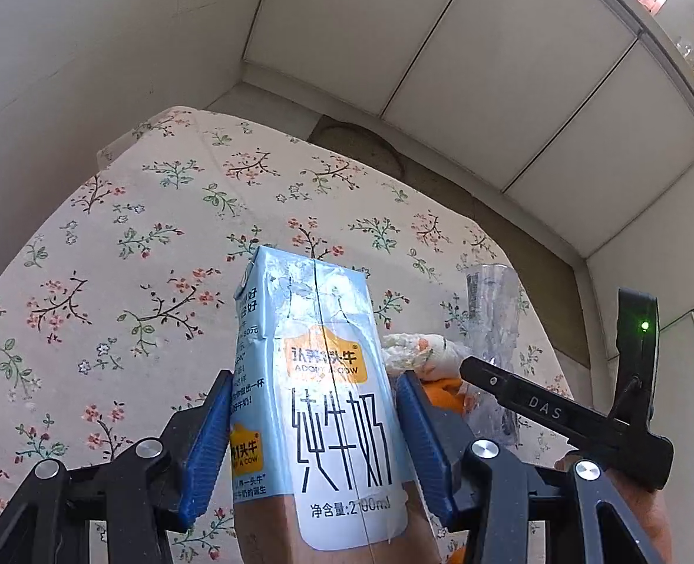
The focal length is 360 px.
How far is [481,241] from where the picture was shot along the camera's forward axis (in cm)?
43.8

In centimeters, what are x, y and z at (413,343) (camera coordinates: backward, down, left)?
(-27.3, 4.7, -5.1)

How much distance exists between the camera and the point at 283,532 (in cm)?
7.1

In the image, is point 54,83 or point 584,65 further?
point 584,65

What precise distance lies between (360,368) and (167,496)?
0.069m

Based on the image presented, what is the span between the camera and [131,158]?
0.928ft

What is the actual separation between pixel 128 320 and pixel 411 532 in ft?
0.725

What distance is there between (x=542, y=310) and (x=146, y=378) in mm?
958

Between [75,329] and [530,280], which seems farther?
[530,280]

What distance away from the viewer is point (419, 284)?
0.340m

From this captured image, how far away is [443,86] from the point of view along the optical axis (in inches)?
30.17

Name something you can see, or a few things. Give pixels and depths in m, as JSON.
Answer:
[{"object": "bottle", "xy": [494, 306], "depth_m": 0.298}]

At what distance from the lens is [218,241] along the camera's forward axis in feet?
0.904

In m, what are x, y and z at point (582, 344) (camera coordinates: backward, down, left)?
(-0.916, 0.181, -0.713)

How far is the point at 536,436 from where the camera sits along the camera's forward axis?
319mm

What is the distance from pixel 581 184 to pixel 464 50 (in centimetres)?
49.5

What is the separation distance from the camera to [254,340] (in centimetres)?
10.5

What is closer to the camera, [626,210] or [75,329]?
[75,329]
